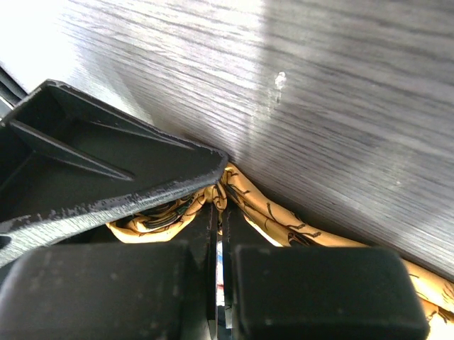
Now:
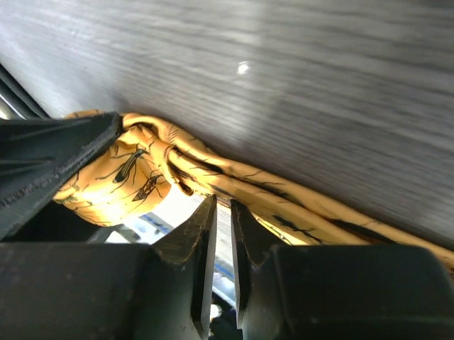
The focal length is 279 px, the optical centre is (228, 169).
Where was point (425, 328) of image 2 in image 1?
on the gripper
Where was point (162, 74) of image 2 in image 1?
[176, 74]
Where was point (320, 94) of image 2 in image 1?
[373, 116]
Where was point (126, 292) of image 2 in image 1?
on the gripper
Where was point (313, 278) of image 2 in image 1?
on the gripper
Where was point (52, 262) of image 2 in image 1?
on the gripper
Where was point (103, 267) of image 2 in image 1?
on the gripper
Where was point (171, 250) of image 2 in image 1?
on the gripper
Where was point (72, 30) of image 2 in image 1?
[66, 16]
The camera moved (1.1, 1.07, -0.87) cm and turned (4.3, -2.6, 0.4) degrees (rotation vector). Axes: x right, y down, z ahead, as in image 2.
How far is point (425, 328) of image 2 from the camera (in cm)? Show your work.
In image 1: it moves with the camera, so can't triangulate
Estimated depth ≈ 2.9 cm
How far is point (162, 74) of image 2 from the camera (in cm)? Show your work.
In image 1: (176, 74)
Lens distortion: small
With the camera's turn undone = (176, 74) rotated by (-4.3, 2.6, -0.4) degrees = (189, 98)
Shift in x = 189 − 162 = 27 px
Pixels from centre = 189 − 228 = -39 px
Depth = (focal length × move right − pixels from centre × move ahead) ÷ shift = (279 × 1.1 − (-39) × (-0.87)) ÷ 27 = (306.9 − 33.93) ÷ 27 = 272.97 ÷ 27 = 10.1 cm
